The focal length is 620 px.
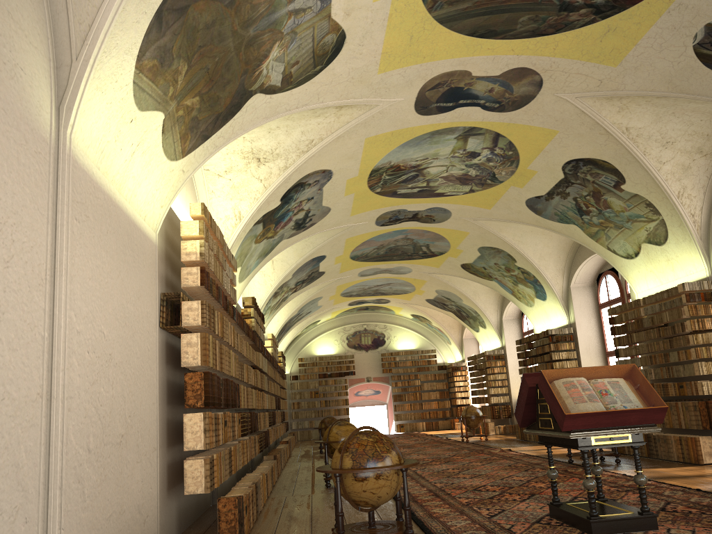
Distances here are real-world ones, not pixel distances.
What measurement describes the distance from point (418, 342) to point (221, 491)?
1051 inches

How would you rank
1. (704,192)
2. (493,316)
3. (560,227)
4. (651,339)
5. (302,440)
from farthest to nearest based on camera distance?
(302,440) → (493,316) → (560,227) → (651,339) → (704,192)

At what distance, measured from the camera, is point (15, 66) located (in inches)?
183

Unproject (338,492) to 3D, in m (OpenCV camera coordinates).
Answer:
(-0.20, 2.46, 7.12)

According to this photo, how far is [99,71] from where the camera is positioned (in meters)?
5.57

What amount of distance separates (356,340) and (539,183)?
2381 cm

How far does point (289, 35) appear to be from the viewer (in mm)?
8192

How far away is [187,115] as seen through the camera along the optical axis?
774 centimetres

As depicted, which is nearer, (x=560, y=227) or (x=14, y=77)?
(x=14, y=77)

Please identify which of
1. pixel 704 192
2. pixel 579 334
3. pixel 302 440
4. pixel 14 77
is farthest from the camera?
pixel 302 440

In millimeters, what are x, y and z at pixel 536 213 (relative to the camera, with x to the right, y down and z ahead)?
(5191, -1905, 17736)

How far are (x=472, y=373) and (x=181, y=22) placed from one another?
1075 inches

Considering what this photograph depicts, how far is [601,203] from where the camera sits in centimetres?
1554

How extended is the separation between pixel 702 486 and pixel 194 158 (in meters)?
9.60

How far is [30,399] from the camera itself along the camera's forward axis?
15.0ft

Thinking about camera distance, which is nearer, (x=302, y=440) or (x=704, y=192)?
(x=704, y=192)

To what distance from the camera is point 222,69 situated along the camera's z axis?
772cm

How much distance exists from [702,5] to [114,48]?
827 cm

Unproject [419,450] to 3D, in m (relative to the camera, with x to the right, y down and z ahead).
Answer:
(2.24, 6.04, 21.69)

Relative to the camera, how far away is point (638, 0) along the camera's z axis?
9.20m

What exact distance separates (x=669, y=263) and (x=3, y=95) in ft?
48.7

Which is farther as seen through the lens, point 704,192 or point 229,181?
point 704,192

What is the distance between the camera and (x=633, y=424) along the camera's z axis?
24.0ft
